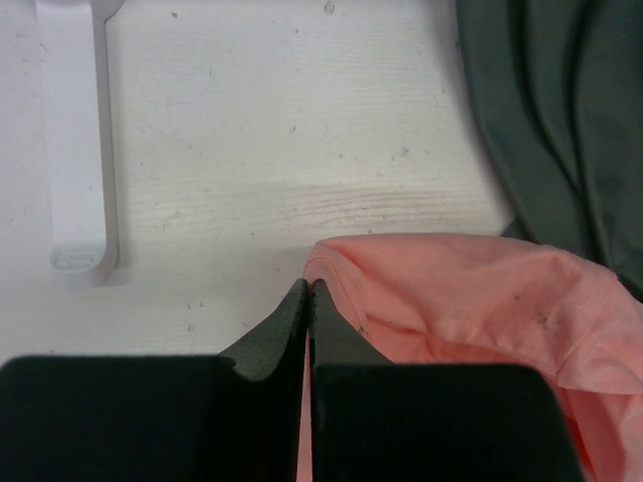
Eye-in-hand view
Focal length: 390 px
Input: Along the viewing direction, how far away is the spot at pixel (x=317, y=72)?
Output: Roughly 25.4 cm from the viewpoint.
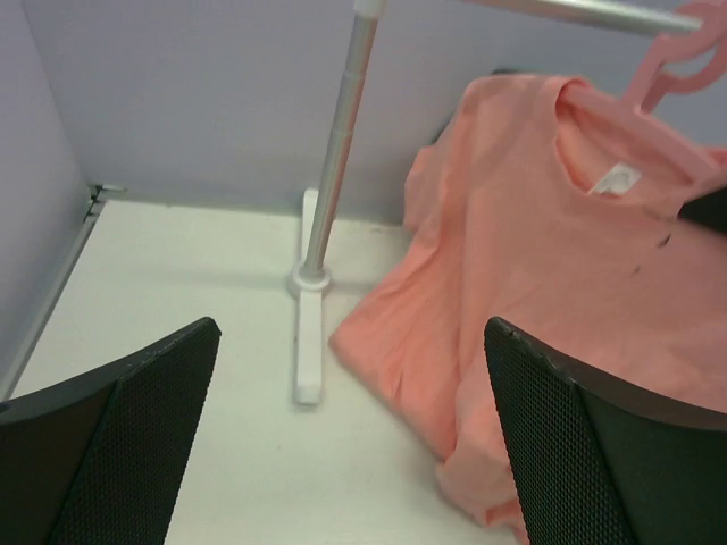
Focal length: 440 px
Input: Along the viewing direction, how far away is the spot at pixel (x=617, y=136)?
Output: Roughly 37.4 cm from the viewpoint.
